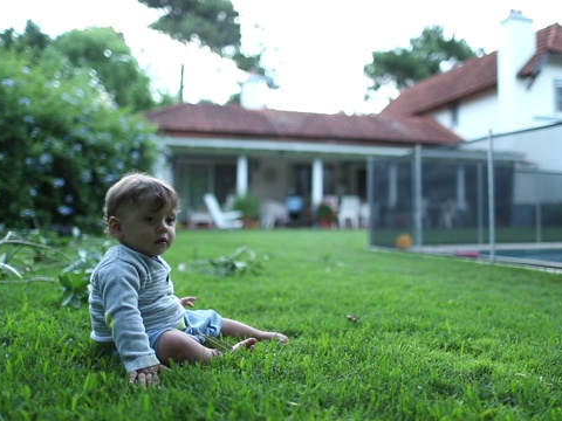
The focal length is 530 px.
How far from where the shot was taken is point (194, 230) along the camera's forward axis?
45.5 ft

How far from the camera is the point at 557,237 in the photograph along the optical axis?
6.32 meters

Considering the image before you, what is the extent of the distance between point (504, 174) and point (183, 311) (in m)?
5.81

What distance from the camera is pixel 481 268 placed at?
5.33 meters

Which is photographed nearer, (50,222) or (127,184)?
(127,184)

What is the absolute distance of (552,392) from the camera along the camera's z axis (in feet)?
5.32

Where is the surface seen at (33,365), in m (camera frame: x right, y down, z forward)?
(-0.85, 0.53, 1.85)

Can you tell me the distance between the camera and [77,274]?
9.83 feet

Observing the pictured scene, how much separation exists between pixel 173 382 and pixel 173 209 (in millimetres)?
621

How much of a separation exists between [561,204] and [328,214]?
32.7 ft

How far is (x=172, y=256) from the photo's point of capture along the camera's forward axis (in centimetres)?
595

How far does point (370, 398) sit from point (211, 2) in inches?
465

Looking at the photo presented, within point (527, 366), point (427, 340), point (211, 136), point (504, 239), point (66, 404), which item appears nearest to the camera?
point (66, 404)

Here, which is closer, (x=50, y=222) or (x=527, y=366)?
(x=527, y=366)

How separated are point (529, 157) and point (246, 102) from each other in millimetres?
13859

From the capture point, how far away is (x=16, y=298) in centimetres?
314

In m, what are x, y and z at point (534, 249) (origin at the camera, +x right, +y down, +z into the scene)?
(3.25, 0.50, 6.60)

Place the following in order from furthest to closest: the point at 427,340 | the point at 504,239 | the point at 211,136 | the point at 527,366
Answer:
1. the point at 211,136
2. the point at 504,239
3. the point at 427,340
4. the point at 527,366

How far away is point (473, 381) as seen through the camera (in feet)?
5.64

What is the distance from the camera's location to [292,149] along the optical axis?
53.3 ft

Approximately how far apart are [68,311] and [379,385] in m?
1.80

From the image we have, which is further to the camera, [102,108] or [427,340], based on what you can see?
[102,108]

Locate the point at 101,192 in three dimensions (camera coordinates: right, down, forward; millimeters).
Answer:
(-2465, -249, 7361)
